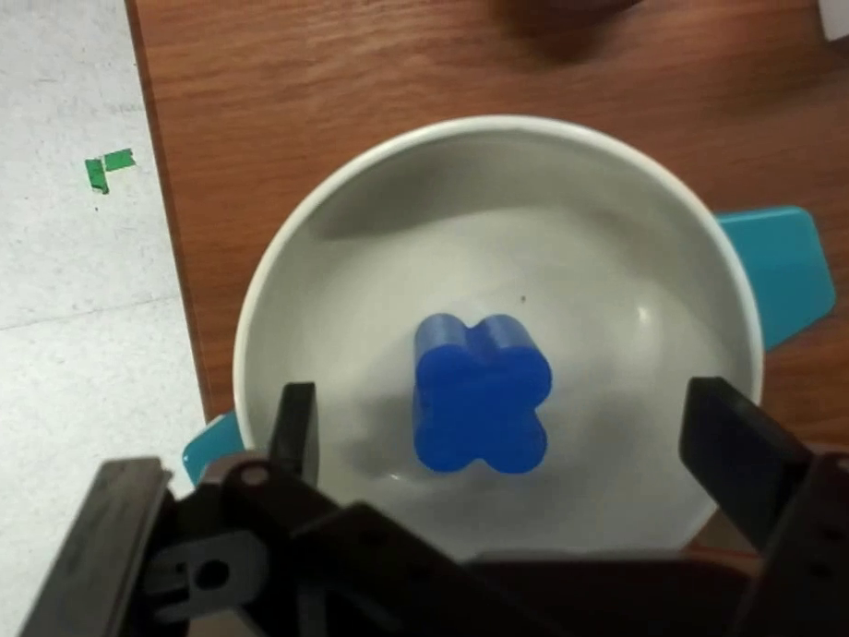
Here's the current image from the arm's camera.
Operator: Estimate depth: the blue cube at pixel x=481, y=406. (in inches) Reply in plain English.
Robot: Along the camera's viewing axis, the blue cube at pixel x=481, y=406 is 7.2 in out.
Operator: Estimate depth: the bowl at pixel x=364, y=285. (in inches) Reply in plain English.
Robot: Along the camera's viewing axis, the bowl at pixel x=364, y=285 is 8.5 in out.
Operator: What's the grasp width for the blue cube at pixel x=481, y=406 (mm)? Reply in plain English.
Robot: The blue cube at pixel x=481, y=406 is roughly 36 mm across.
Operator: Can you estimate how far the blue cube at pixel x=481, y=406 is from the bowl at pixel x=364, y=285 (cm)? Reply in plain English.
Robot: The Euclidean distance from the bowl at pixel x=364, y=285 to the blue cube at pixel x=481, y=406 measures 5.8 cm.
